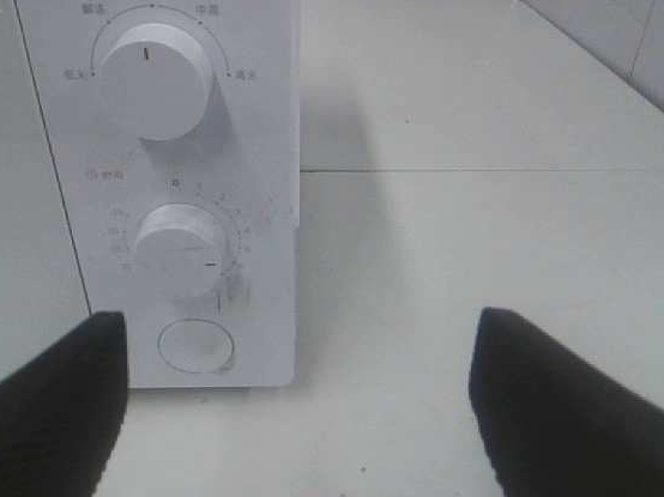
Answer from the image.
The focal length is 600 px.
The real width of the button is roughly 3.6 cm.
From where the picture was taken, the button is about 29.0 cm away.
